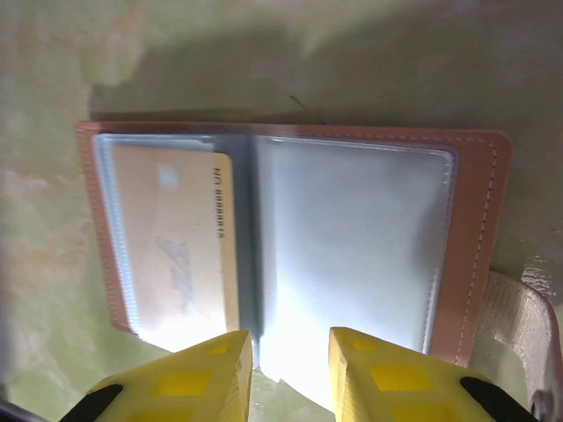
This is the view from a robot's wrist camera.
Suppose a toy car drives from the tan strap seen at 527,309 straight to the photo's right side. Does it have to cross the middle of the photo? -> No
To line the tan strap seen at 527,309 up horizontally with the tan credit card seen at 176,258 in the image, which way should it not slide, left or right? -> Right
